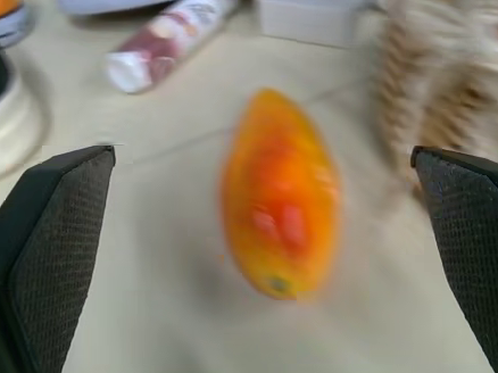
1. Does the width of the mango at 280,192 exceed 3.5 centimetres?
Yes
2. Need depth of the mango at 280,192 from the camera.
Around 17.8 centimetres
